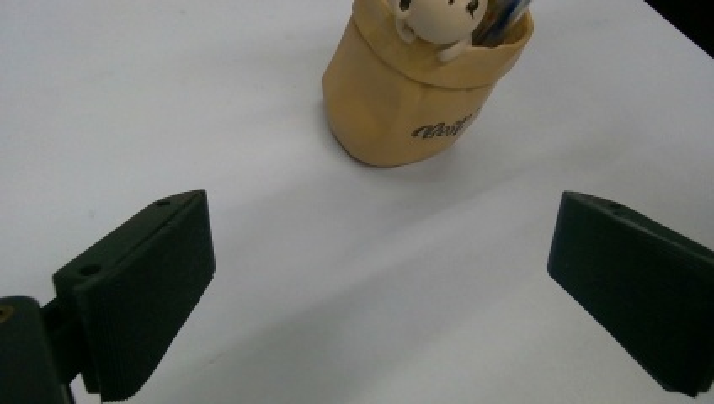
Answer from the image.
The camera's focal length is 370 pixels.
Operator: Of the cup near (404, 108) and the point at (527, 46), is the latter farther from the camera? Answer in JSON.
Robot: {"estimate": true}
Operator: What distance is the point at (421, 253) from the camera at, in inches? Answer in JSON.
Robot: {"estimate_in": 7.1}
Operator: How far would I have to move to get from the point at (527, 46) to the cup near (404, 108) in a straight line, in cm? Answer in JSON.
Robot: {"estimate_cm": 20.4}
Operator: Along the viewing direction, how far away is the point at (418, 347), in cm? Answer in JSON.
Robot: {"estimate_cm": 15.8}
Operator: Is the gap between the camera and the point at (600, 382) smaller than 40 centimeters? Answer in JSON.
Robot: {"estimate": true}
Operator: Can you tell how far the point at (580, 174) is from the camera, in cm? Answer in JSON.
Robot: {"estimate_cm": 23.8}
